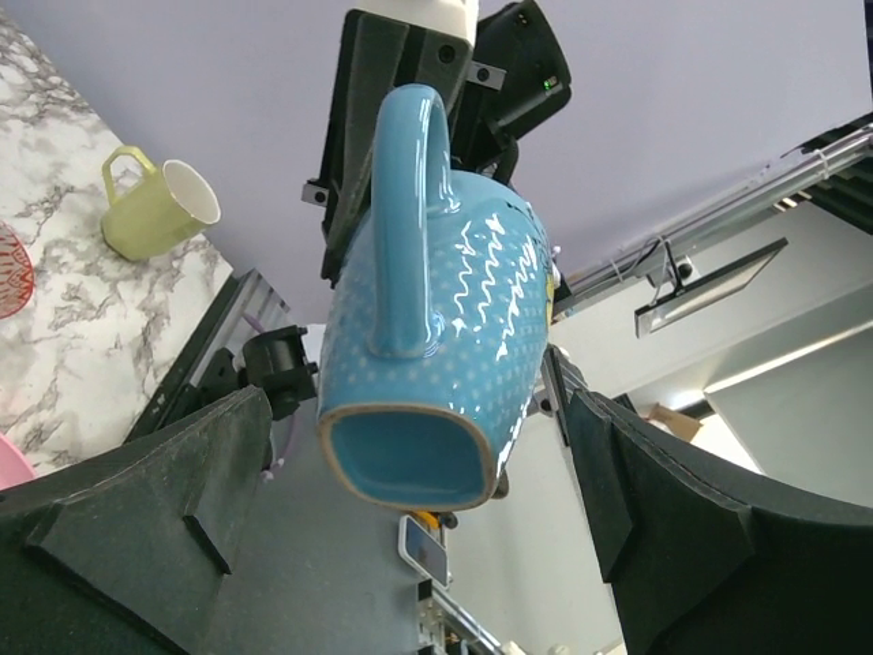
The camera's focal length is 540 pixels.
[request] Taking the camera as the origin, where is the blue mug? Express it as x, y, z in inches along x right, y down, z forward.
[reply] (0.0, 0.0, 5.6)
